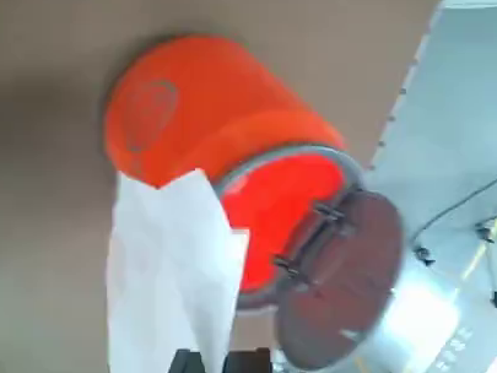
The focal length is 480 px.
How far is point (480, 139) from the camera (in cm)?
207.1
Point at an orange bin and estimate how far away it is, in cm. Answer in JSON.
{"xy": [195, 103], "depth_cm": 35.4}
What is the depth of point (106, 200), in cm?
52.1
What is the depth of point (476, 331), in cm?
233.5
